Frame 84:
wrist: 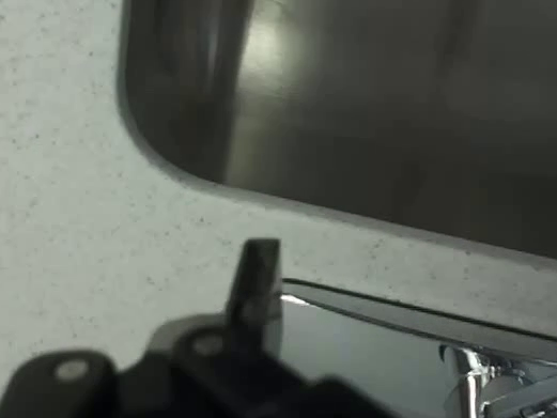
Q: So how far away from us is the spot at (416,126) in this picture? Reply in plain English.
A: Measured from the camera, the spot at (416,126) is 0.465 m away.
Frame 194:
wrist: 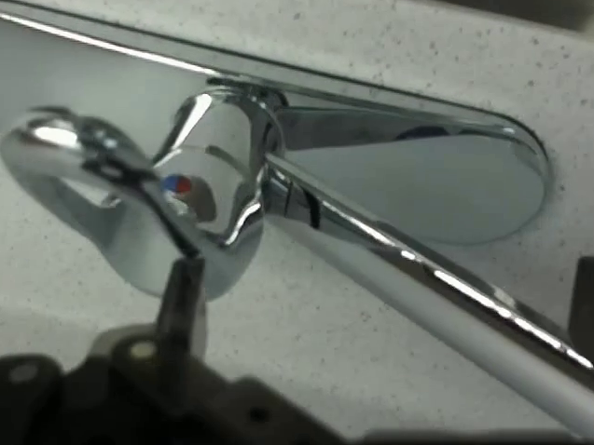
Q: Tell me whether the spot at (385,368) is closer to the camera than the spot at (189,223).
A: Nope
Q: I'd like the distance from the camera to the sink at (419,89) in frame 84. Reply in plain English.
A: Looking through the camera, the sink at (419,89) in frame 84 is about 0.458 m away.
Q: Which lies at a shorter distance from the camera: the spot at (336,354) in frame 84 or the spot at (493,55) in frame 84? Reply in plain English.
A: When the spot at (336,354) in frame 84 and the spot at (493,55) in frame 84 are compared by distance to the camera, the closer is the spot at (336,354) in frame 84.
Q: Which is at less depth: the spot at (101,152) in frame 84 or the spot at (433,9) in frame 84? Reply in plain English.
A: When the spot at (101,152) in frame 84 and the spot at (433,9) in frame 84 are compared by distance to the camera, the closer is the spot at (101,152) in frame 84.
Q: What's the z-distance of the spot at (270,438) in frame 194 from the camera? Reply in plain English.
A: Relative to the camera, the spot at (270,438) in frame 194 sits at a depth of 0.088 m.
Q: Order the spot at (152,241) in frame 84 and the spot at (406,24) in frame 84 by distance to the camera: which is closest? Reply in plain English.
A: Of the spot at (152,241) in frame 84 and the spot at (406,24) in frame 84, the one in front from the camera's view is the spot at (152,241) in frame 84.
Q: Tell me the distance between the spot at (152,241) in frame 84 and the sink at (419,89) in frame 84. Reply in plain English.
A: Between the spot at (152,241) in frame 84 and the sink at (419,89) in frame 84, the distance is 0.193 m.
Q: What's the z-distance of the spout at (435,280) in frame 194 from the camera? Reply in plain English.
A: The camera is separated from the spout at (435,280) in frame 194 by 0.215 m.
